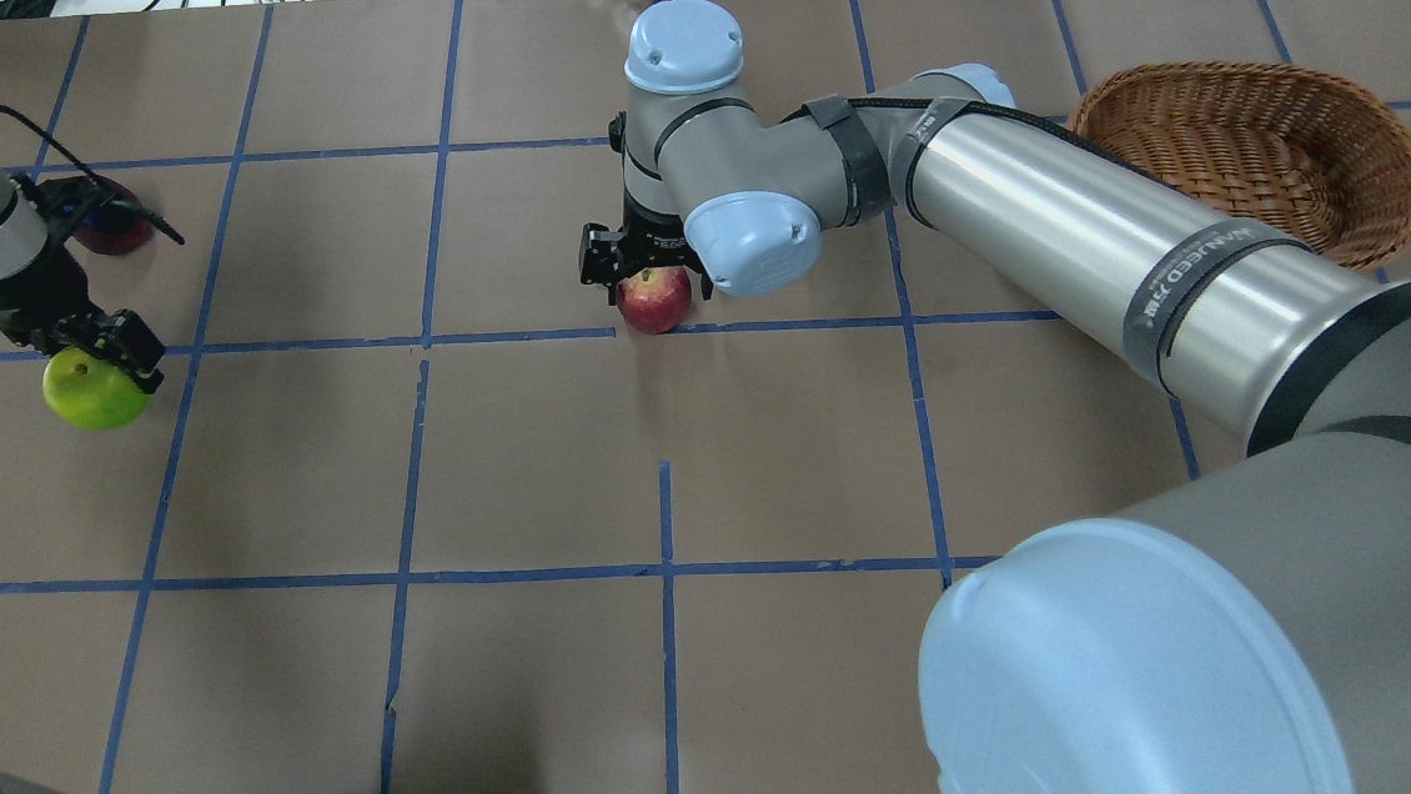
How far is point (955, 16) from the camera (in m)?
1.035
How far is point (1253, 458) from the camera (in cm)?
25.6
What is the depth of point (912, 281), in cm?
89.7
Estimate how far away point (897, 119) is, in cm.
54.0
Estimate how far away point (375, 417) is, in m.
0.865
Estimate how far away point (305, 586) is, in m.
0.798
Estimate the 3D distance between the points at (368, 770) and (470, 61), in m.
0.763
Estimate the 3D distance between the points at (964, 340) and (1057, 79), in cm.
35.5
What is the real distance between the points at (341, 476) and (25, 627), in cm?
30.7
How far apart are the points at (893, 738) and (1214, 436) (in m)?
0.411
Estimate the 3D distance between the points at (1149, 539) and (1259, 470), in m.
0.047
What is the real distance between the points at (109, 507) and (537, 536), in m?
0.417
